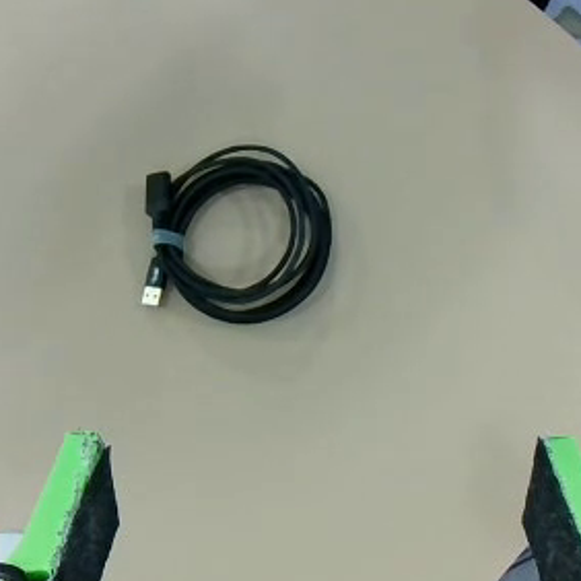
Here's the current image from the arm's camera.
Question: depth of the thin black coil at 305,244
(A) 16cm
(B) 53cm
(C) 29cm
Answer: (B)

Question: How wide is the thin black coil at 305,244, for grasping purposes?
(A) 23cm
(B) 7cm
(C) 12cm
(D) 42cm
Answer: (C)

